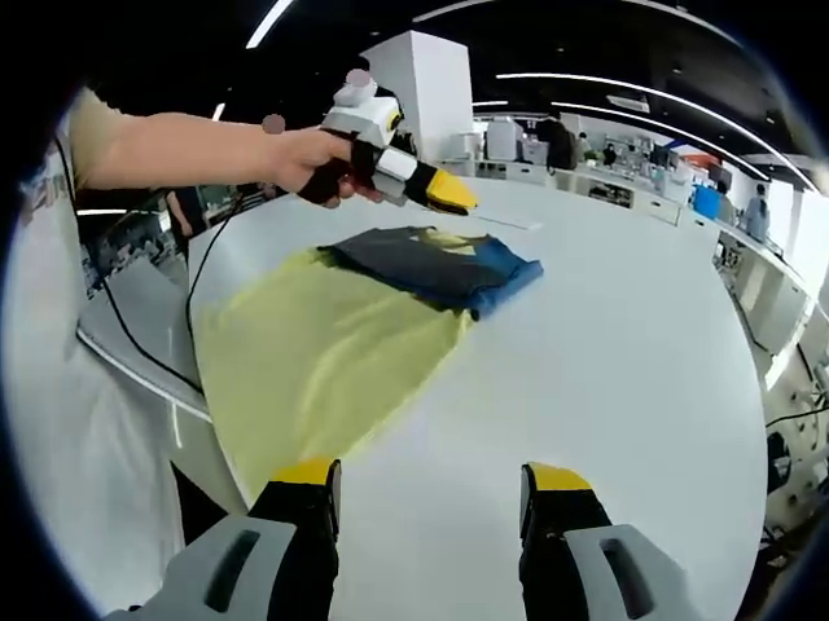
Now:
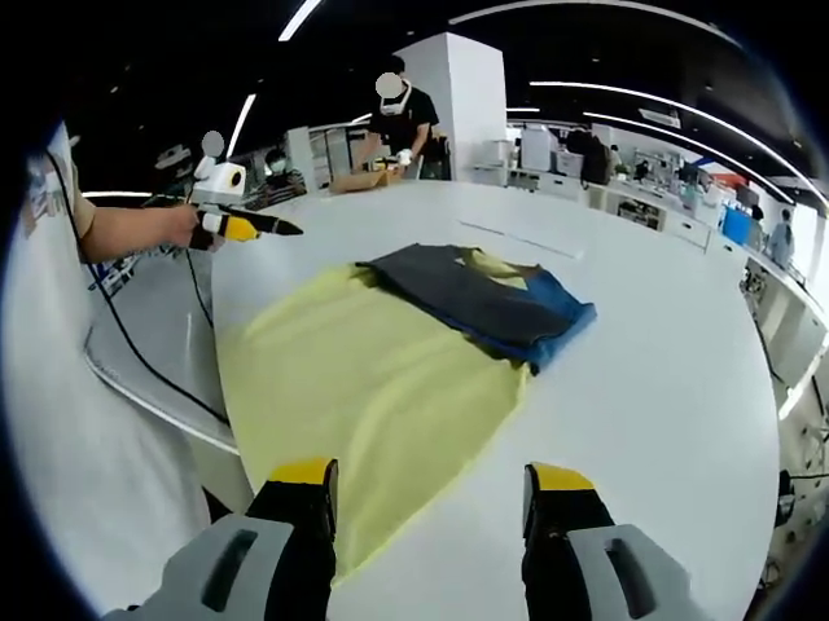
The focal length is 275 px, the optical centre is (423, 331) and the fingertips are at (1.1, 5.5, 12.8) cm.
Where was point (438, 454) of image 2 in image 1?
[382, 391]
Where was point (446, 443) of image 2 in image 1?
[389, 381]
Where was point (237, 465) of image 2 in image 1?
[211, 435]
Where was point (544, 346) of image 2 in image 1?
[485, 295]
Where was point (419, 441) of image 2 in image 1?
[365, 382]
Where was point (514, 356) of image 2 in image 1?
[456, 305]
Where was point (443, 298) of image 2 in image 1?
[395, 267]
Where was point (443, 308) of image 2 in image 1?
[394, 275]
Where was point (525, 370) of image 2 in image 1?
[465, 316]
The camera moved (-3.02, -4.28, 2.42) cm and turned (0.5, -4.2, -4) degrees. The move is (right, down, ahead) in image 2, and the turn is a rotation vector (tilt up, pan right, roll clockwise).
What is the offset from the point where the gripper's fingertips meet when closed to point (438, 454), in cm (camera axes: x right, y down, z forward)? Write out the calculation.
Same point in image 1: (382, 391)
Lens distortion: too large to triangulate
Estimated depth: about 18.3 cm
Right of the camera: about 1.1 cm
Down from the camera: about 8.8 cm
From the fingertips = (right, down, depth) - fingertips = (1.1, 8.8, 18.3) - (1.1, 5.5, 12.8) = (0.0, 3.3, 5.5) cm
If I closed now, would that point be between the fingertips? no
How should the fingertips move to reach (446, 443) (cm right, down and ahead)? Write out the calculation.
Same point in image 1: (389, 381)
Lens distortion: too large to triangulate
Estimated depth: about 19.0 cm
Right of the camera: about 1.7 cm
Down from the camera: about 8.2 cm
From the fingertips = (right, down, depth) - fingertips = (1.7, 8.2, 19.0) - (1.1, 5.5, 12.8) = (0.6, 2.7, 6.2) cm
If I closed now, would that point be between the fingertips? no
